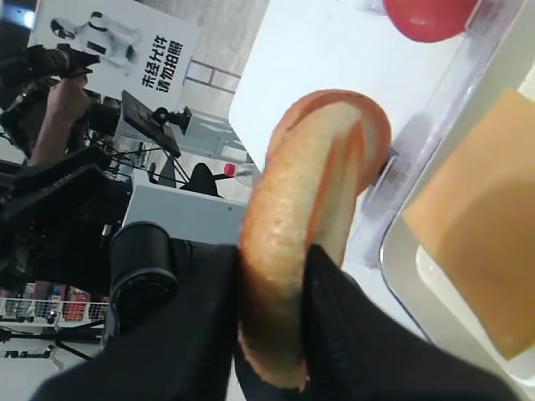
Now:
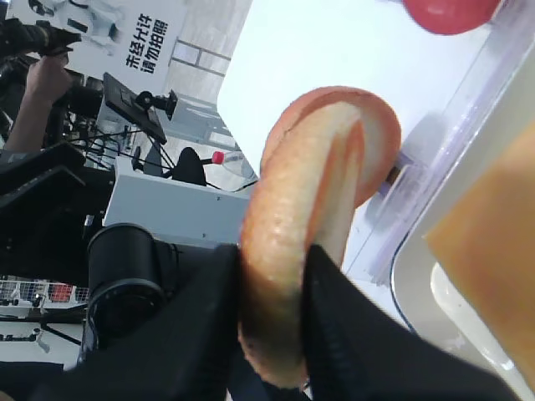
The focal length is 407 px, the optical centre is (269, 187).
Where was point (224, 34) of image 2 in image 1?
[236, 54]
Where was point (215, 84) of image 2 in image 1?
[227, 102]
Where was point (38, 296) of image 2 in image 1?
[52, 313]
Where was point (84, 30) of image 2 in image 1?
[103, 52]
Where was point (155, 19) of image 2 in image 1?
[171, 40]
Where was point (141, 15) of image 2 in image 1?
[157, 37]
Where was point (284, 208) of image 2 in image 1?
moved
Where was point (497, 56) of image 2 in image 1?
[473, 60]
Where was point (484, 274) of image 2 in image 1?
[451, 239]
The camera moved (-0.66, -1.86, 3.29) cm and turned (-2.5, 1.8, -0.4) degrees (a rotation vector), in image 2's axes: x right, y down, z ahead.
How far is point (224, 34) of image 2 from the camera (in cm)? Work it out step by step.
Match in image 1: (236, 54)
Lens distortion: small
Without the rotation = (236, 54) rotated by (2.5, -1.8, 0.4) degrees = (223, 33)
Parallax in x = 223 − 224 = -1 px, too small to triangulate
Estimated depth ≈ 281.0 cm
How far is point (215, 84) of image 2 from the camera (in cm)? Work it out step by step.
Match in image 1: (227, 102)
Lens distortion: small
Without the rotation = (227, 102) rotated by (2.5, -1.8, 0.4) degrees = (214, 83)
Parallax in x = 214 − 215 = -1 px, too small to triangulate
Estimated depth ≈ 264.4 cm
